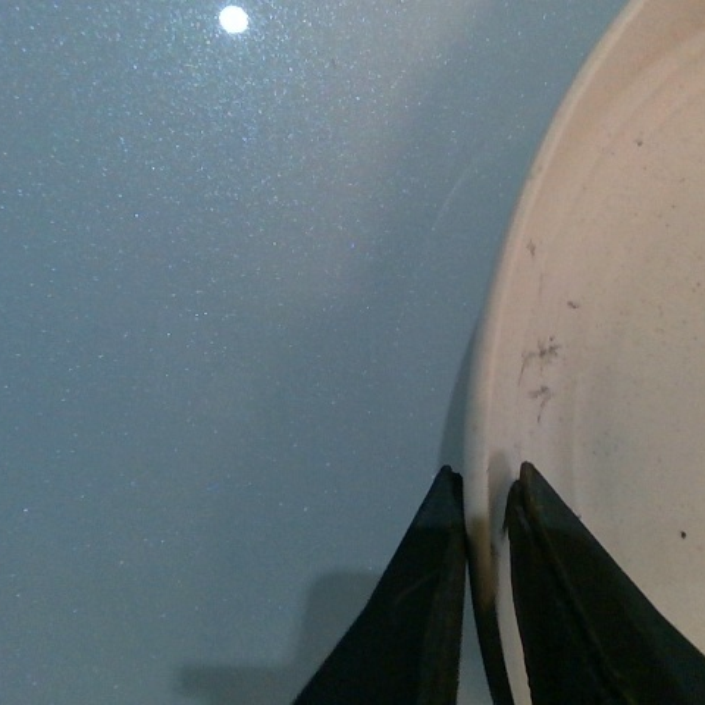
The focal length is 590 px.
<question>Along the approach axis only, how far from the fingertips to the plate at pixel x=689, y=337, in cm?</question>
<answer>Close to 2.5 cm.</answer>
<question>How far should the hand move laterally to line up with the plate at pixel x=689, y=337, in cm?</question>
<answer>4.3 cm to the right.</answer>
